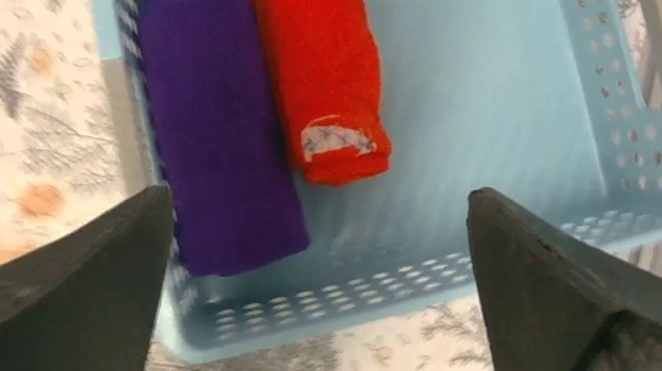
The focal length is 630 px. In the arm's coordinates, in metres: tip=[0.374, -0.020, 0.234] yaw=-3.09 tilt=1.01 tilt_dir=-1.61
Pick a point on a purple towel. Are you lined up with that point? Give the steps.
Purple towel: pixel (241, 231)
Spot straight below the gripper: (272, 198)
Error right in the image ≈ -0.015 m
Error up in the image ≈ -0.015 m
Image right, in the arm's axes = (cos(yaw), sin(yaw)) = (cos(-3.09), sin(-3.09)) = (-0.999, -0.052)
Image up, in the arm's axes = (-sin(yaw), cos(yaw)) = (0.052, -0.999)
Move = error right · image right + error up · image up = -0.015 · (-0.999, -0.052) + (-0.015) · (0.052, -0.999) = (0.014, 0.016) m
Target = tip + move = (0.374, -0.020) + (0.014, 0.016) = (0.388, -0.004) m
Length of the move = √(0.014² + 0.016²) = 0.021 m
Lined up (within 0.02 m)? 0.021 ≥ 0.02, so no
